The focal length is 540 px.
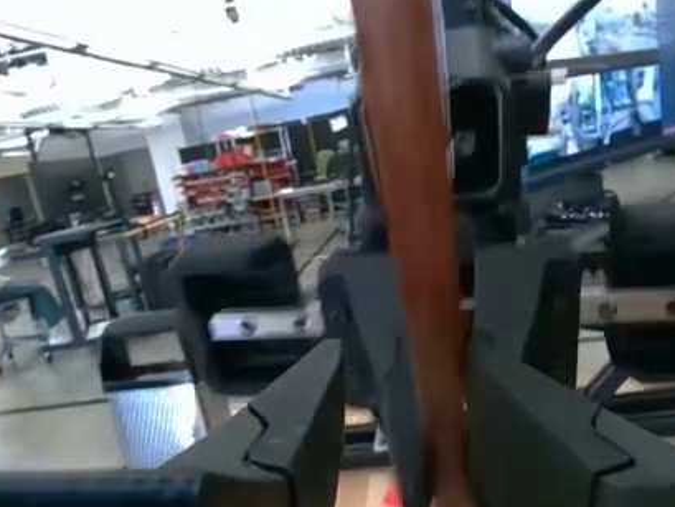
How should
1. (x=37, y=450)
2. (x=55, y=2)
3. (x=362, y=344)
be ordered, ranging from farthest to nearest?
(x=55, y=2)
(x=37, y=450)
(x=362, y=344)

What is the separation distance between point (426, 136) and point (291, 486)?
0.06 metres

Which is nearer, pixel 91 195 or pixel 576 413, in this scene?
pixel 576 413

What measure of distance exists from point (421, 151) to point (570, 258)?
0.08 meters

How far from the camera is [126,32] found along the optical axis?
15.432ft

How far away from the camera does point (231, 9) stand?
5011 mm

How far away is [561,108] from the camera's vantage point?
0.95 metres

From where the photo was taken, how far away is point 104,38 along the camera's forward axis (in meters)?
4.63

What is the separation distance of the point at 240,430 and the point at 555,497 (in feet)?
0.14

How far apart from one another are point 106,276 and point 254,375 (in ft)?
15.16

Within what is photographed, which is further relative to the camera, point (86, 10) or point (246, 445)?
point (86, 10)

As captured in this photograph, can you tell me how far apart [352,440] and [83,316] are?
4251 mm

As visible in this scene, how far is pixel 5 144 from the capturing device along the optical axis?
489.0 cm

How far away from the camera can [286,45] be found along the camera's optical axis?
16.750ft

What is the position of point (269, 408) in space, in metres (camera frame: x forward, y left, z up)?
(0.074, 0.009, -0.022)

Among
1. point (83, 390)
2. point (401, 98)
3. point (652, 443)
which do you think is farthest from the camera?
point (83, 390)

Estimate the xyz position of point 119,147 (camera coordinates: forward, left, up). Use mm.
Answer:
(5005, 1997, 967)

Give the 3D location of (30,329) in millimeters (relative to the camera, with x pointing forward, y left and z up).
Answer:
(4518, 2560, -637)

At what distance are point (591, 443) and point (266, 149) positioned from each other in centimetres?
531.2

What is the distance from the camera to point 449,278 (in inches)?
3.92

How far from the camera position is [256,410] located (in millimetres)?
74

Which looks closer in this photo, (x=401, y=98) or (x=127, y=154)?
(x=401, y=98)

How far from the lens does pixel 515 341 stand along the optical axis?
5.41 inches
